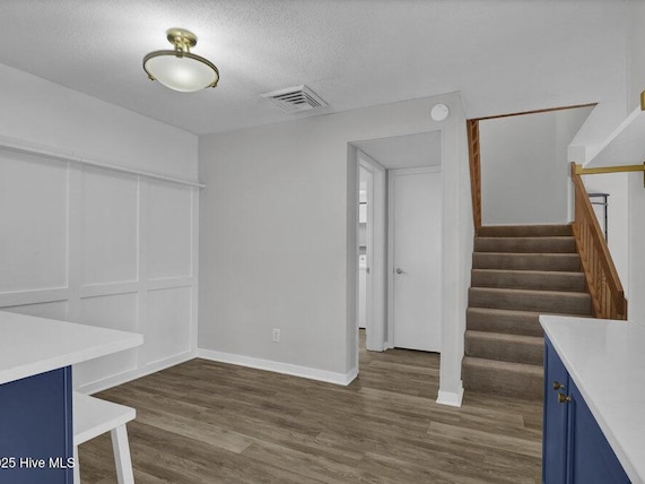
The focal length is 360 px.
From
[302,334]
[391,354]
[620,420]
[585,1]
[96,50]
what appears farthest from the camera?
[391,354]

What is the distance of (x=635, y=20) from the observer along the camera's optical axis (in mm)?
1674

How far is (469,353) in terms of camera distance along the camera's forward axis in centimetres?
329

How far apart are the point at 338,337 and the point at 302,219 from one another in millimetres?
1132

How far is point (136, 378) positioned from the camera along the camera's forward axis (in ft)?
11.0

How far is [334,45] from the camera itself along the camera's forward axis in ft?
7.28

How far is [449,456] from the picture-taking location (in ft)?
6.82

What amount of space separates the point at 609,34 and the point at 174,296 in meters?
4.06

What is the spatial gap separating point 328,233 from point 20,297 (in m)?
2.32

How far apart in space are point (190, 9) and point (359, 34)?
92 centimetres

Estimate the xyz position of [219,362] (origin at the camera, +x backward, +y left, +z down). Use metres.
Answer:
(-3.82, 1.07, 1.26)

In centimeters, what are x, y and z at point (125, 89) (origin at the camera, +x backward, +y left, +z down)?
(-294, 156, -121)

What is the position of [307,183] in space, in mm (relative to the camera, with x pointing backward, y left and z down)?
(-3403, 134, -547)

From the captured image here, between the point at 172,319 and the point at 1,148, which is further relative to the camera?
the point at 172,319

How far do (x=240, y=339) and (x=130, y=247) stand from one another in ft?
4.52

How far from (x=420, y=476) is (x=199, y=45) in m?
2.78

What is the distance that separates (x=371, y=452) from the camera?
6.96 feet

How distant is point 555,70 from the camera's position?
2.45m

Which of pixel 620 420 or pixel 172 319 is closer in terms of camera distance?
pixel 620 420

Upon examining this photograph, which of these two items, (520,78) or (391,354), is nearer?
(520,78)

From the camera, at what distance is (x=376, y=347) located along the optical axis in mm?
4223

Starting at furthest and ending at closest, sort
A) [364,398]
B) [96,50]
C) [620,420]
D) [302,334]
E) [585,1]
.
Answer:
[302,334] → [364,398] → [96,50] → [585,1] → [620,420]

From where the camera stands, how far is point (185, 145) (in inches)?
155
